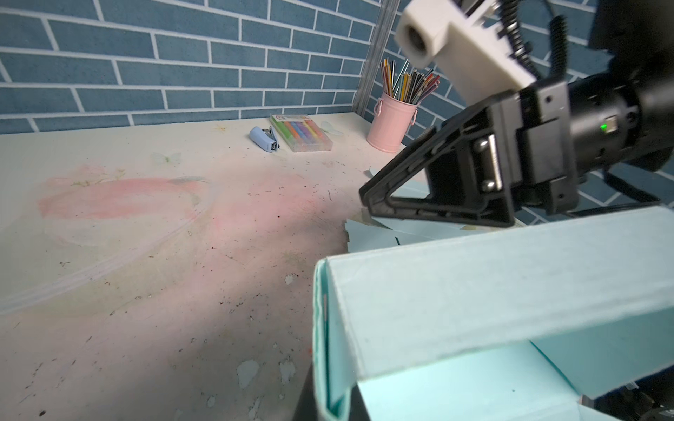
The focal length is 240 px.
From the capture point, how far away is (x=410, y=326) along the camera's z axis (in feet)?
0.21

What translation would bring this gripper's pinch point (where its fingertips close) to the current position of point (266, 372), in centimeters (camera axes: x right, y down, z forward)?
(-5.5, 7.0, 12.2)

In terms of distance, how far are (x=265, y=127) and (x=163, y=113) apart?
0.20 m

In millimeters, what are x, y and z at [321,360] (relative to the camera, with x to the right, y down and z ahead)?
(-2, 38, 73)

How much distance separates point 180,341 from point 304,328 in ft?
0.38

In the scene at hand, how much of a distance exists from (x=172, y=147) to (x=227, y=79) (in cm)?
21.2

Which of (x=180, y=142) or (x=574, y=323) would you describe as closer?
(x=574, y=323)

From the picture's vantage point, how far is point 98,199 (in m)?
0.30

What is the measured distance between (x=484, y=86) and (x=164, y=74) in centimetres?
53.9

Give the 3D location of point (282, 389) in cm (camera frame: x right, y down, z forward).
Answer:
(-4.0, 13.2, 21.0)

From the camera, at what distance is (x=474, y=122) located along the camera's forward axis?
0.437ft

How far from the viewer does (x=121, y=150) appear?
1.242 ft

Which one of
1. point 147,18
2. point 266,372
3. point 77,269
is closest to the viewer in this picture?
point 266,372

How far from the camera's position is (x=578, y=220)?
0.10m

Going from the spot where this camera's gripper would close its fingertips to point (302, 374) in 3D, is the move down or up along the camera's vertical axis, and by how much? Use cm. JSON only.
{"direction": "down", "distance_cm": 7.5}

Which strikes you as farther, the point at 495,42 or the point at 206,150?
the point at 206,150

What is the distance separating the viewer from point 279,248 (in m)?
0.32

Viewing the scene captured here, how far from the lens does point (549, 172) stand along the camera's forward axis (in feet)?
0.42

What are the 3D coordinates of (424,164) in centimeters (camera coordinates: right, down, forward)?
(5.9, -3.7, 14.3)

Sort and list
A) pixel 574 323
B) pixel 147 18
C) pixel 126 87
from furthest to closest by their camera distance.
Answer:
1. pixel 126 87
2. pixel 147 18
3. pixel 574 323

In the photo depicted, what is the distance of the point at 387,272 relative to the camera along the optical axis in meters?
0.08

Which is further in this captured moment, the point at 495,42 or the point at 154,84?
the point at 154,84

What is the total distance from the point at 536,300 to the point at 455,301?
23 mm

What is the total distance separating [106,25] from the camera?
0.37m

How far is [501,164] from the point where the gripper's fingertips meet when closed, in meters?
0.13

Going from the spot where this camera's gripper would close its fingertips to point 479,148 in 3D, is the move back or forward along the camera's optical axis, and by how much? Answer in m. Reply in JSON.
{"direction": "forward", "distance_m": 0.038}

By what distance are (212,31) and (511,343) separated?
611mm
